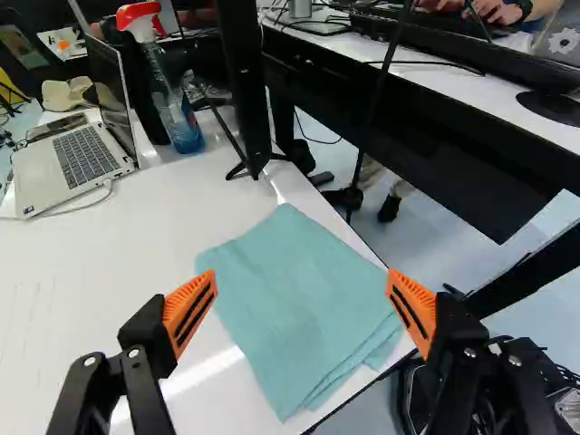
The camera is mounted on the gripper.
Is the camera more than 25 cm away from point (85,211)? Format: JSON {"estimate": true}
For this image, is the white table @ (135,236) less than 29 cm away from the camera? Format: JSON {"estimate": false}
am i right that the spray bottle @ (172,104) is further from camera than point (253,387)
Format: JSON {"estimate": true}
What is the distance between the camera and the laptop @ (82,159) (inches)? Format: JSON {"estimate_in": 20}
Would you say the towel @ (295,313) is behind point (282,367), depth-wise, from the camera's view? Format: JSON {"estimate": true}
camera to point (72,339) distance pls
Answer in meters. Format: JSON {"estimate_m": 0.27}
